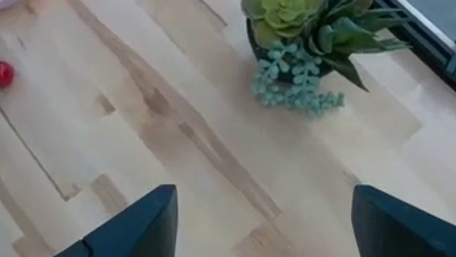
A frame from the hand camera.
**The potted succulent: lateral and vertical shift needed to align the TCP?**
Right: 0.053 meters and up: 0.018 meters.

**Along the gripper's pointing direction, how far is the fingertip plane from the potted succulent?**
0.261 meters.

